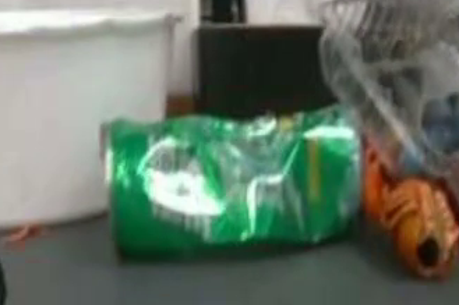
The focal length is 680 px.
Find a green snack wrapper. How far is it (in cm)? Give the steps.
Location: (226, 181)
Edges: (109, 193), (360, 175)
Size in pixels = sqrt((360 - 109)^2 + (193 - 175)^2) = 252 px
Actual size ≈ 13.3 cm
Depth = focal length * actual size / size in pixels = 680 * 13.3 / 252 = 35.9 cm
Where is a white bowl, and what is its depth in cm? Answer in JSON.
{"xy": [3, 107], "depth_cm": 36.9}
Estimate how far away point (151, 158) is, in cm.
34.4
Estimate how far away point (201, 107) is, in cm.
66.2
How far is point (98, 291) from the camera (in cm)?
32.1
